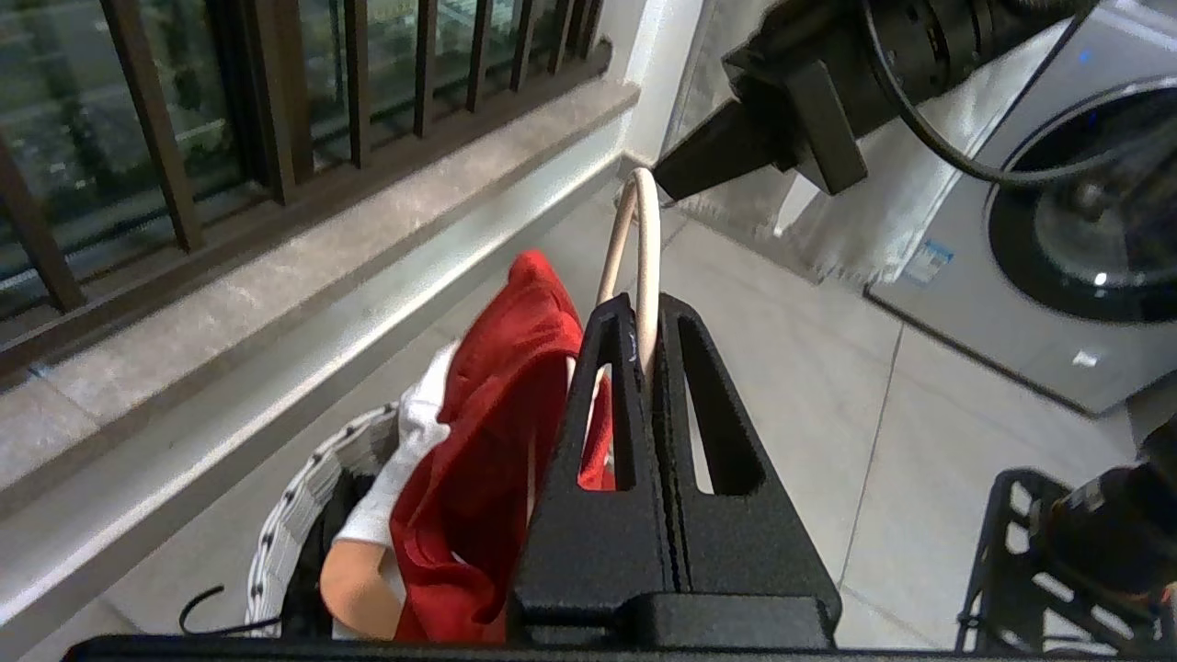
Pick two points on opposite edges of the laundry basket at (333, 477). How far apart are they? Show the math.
True size ≈ 20.2 cm
Edge pixels: (246, 602), (385, 405)
Size in pixels = sqrt((385 - 246)^2 + (602 - 405)^2) = 241 px
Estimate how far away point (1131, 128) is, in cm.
104.2
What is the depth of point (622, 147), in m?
1.509
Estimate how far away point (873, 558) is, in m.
1.019
